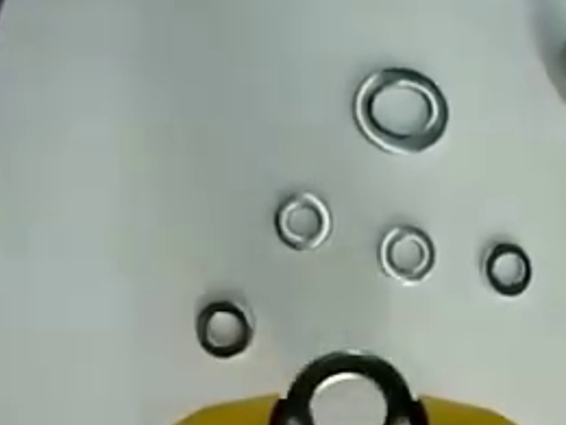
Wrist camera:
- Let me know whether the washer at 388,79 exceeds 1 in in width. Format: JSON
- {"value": true}
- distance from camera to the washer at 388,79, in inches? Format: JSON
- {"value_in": 7}
